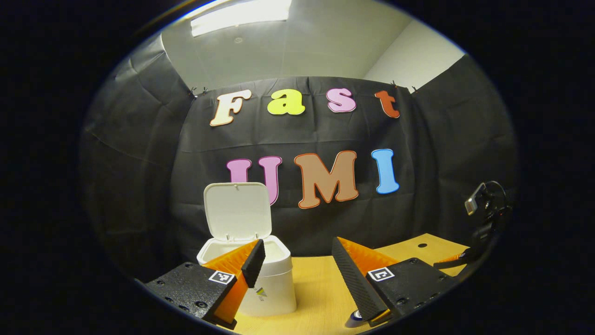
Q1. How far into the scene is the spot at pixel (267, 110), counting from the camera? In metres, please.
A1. roughly 0.801m

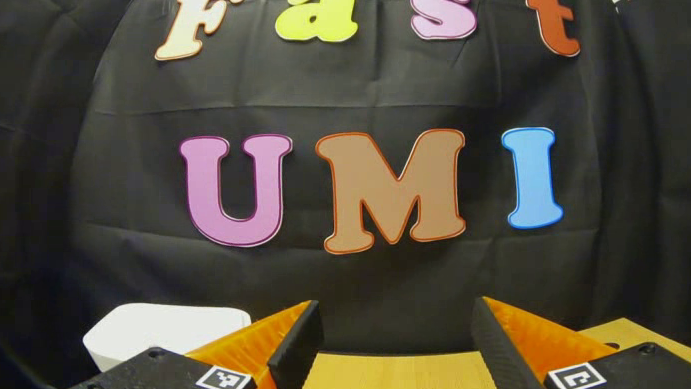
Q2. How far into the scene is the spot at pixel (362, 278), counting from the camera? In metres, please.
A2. roughly 0.704m

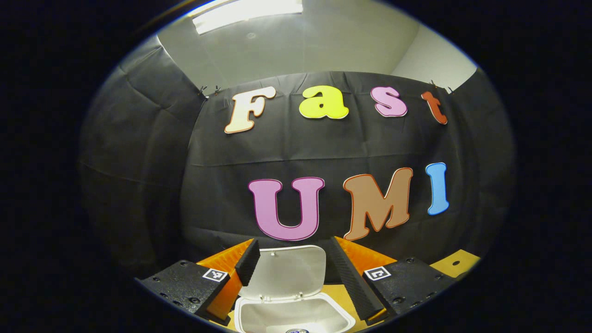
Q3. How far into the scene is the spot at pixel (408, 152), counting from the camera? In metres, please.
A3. roughly 0.486m

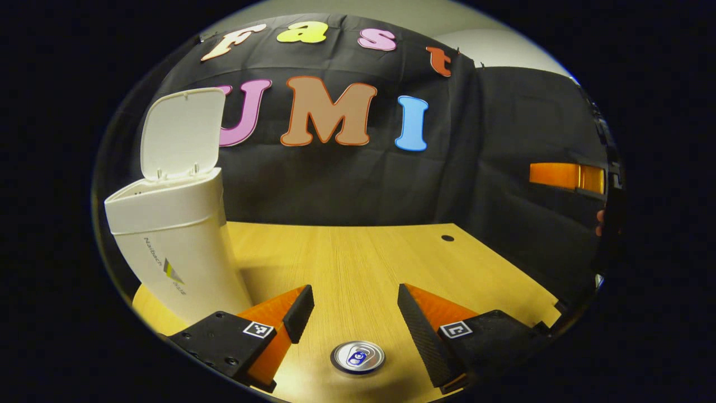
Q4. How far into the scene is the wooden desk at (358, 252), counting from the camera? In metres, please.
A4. roughly 0.467m

